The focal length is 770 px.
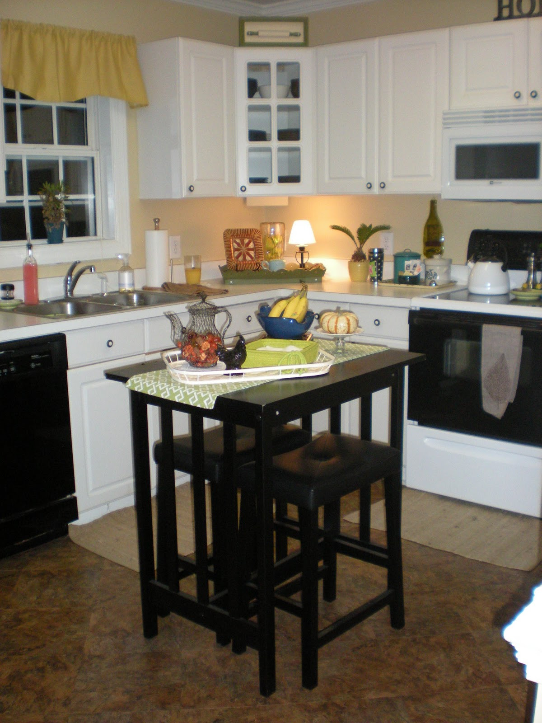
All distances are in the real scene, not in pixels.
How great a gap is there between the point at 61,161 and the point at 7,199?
380mm

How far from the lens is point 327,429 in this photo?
3.86 m

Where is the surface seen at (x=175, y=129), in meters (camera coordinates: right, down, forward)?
(-0.47, -1.13, 3.72)

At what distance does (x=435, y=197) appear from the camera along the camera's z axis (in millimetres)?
3979

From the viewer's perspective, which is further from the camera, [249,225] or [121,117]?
[249,225]

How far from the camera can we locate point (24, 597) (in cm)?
263

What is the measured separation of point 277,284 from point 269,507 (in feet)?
7.29

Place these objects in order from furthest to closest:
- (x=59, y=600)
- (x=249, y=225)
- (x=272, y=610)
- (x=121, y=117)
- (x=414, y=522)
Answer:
1. (x=249, y=225)
2. (x=121, y=117)
3. (x=414, y=522)
4. (x=59, y=600)
5. (x=272, y=610)

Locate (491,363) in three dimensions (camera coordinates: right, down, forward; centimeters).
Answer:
(91, 1, 318)

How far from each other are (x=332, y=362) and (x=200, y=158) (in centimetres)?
200

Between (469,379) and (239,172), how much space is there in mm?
1630

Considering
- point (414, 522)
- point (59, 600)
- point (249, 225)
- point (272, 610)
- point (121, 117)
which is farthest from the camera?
point (249, 225)

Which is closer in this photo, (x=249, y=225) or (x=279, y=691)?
(x=279, y=691)

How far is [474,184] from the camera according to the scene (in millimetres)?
3484

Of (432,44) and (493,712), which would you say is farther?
(432,44)

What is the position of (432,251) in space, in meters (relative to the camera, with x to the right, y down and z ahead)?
(0.83, -0.57, 3.95)

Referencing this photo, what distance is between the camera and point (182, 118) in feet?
12.1

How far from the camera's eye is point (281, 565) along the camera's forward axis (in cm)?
236

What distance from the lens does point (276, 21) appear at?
3.88m

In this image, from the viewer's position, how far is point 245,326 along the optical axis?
3732mm

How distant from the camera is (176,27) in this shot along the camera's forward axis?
4035mm

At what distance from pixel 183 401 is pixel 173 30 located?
9.08ft

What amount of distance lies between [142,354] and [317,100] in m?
1.67
